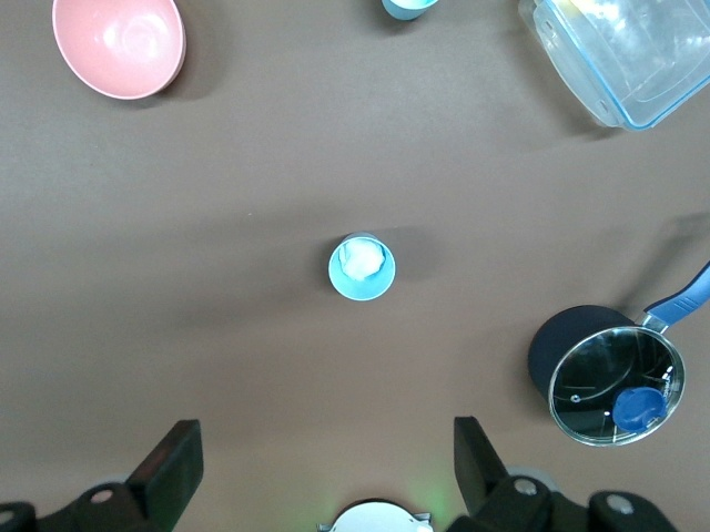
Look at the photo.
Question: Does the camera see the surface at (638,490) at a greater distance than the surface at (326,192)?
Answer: yes

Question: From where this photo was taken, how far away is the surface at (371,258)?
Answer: Somewhere near 561 mm.

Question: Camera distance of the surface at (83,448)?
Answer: I'd say 665 mm.

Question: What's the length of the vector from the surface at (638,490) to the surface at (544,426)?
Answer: 208 mm

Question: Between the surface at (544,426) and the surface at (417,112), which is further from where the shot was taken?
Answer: That would be the surface at (544,426).

